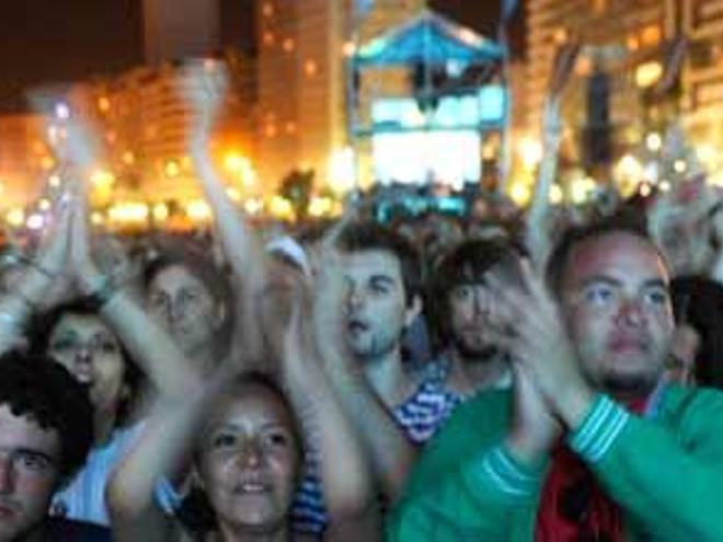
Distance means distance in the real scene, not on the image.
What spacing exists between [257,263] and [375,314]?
42 cm

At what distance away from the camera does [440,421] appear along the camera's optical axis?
15.7 feet

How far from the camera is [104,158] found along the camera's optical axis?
603 centimetres

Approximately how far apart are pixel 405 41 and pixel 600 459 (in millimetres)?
50609

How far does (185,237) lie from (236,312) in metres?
5.75

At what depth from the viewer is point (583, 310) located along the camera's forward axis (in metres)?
3.23

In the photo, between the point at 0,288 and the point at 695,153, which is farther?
the point at 695,153

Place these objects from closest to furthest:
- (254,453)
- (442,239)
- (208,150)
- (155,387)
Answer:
(254,453) → (155,387) → (208,150) → (442,239)

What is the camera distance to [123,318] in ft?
14.8

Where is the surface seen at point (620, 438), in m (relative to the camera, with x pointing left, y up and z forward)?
(-0.45, -0.29, 2.87)

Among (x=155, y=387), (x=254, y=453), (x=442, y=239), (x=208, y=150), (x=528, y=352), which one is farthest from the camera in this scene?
(x=442, y=239)

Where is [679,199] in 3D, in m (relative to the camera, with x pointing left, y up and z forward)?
(-1.52, 0.34, 7.89)

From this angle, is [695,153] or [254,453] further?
[695,153]

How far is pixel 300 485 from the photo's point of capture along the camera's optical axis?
3808 millimetres

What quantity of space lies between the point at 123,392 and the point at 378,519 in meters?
1.55

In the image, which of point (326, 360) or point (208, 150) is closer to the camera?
point (326, 360)

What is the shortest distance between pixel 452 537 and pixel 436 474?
25 centimetres

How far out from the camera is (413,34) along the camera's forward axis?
172 feet

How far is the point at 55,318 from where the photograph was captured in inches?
194

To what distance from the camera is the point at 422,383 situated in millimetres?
5255

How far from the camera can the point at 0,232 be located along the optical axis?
1334 cm

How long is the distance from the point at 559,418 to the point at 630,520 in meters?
0.28

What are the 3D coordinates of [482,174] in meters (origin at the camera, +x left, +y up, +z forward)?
(-4.19, 3.33, 57.19)
